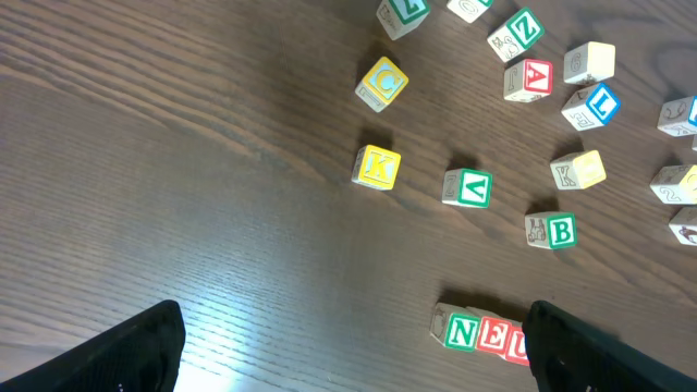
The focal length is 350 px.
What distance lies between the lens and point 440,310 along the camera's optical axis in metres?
0.32

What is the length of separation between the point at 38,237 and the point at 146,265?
0.08 m

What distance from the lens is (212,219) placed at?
291 millimetres

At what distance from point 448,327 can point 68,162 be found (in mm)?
332

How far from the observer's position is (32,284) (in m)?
0.27

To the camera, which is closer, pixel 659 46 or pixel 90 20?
pixel 90 20

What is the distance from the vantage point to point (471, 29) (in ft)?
1.12

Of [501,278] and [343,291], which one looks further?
[501,278]

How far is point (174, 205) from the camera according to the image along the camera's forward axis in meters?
0.29

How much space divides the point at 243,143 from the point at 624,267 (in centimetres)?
40.7

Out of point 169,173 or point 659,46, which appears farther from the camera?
point 659,46

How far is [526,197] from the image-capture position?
35.0 centimetres

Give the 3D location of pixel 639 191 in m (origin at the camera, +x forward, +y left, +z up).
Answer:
(0.378, -0.311, 0.006)

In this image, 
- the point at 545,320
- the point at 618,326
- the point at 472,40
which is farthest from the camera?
the point at 618,326

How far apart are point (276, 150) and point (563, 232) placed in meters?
0.27

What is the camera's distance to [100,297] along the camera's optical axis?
0.900 feet

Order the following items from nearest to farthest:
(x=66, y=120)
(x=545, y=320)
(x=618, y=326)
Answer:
(x=545, y=320) → (x=66, y=120) → (x=618, y=326)

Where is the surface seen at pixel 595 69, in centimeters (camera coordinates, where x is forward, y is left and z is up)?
(33.1, -23.0, 12.1)

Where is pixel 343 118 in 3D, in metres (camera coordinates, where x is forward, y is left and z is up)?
(0.314, 0.007, 0.069)

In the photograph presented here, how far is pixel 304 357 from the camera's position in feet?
1.00

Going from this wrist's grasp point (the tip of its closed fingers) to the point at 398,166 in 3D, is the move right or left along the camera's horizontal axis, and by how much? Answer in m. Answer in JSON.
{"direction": "right", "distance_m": 0.039}

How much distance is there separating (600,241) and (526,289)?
100 millimetres

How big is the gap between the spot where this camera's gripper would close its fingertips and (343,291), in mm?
223

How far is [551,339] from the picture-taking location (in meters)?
0.08

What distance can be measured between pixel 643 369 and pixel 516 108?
33.1 cm

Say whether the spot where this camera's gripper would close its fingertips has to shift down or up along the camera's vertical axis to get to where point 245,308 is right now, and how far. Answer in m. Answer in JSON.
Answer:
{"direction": "down", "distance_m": 0.060}

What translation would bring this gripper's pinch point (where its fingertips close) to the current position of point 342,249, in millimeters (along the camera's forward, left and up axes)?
(217, 7, -13)
